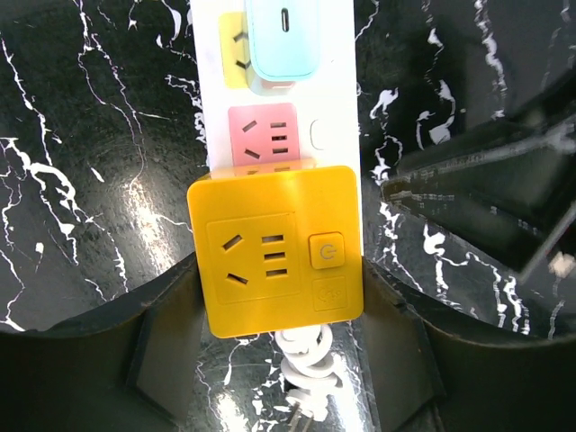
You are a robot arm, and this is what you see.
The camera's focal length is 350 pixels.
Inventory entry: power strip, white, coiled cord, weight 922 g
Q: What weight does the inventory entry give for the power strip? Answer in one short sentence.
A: The entry gives a weight of 922 g.
Q: Which sits in front relative to the camera, pixel <277, 310> or pixel <446, 204>?
A: pixel <277, 310>
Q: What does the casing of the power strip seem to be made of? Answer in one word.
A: Plastic
Q: Tell me how far into the scene the yellow plug near <274, 247> sits, measured from the camera. (in inches)
A: approximately 5 inches
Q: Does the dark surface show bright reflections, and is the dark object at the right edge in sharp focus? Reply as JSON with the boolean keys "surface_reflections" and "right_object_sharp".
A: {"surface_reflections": true, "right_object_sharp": false}
Q: quick q: the teal plug near <283, 36> under 3.4 inches from the cam?
A: no
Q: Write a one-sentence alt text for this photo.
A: A gripper holds a yellow-orange socket block over a white power strip on a black, marble-patterned surface.
